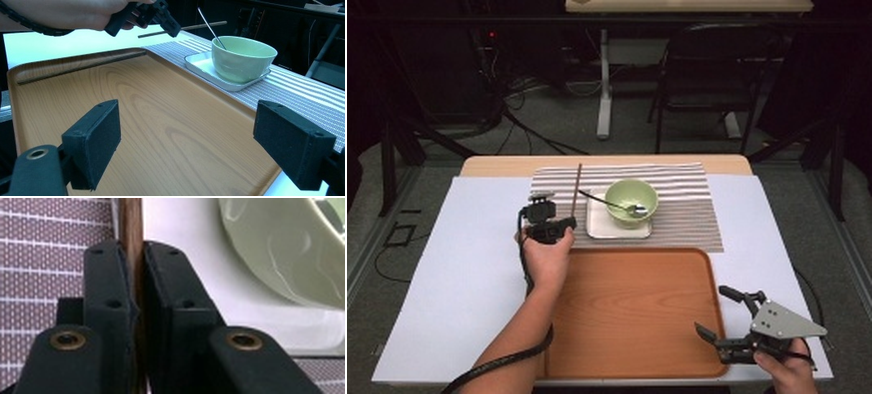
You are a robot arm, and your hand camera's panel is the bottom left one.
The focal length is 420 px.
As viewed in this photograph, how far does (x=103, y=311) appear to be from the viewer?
0.255 feet

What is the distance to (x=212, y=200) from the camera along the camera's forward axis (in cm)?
22.7

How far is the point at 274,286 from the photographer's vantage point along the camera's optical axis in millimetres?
201

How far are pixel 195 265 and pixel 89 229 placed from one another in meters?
0.052

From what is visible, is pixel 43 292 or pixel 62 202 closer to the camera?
pixel 43 292

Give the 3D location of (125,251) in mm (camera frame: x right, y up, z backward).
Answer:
(-12, 11, -102)

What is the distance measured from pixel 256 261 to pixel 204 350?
0.120 metres

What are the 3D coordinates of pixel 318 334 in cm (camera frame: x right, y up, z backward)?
(7.3, -1.9, -23.0)

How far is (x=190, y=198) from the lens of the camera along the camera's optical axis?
21.9 cm

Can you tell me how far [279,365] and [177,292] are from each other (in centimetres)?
2.4

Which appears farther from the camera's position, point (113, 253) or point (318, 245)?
point (318, 245)

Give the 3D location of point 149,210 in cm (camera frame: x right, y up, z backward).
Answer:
(-1.1, 4.1, -20.3)

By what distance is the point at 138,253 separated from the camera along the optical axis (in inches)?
4.05

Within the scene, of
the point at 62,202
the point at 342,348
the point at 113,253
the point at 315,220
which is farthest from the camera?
the point at 342,348

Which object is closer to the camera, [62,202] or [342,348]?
[62,202]

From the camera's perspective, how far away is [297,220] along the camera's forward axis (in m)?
0.159

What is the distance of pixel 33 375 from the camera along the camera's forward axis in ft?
0.205

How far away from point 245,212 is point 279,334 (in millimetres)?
66

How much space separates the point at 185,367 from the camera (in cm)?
8.2

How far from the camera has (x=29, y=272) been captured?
0.528 feet

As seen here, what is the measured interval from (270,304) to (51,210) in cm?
11.6

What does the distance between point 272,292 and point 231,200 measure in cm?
5.6

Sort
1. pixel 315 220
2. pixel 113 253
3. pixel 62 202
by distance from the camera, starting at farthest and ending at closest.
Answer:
pixel 62 202 → pixel 315 220 → pixel 113 253
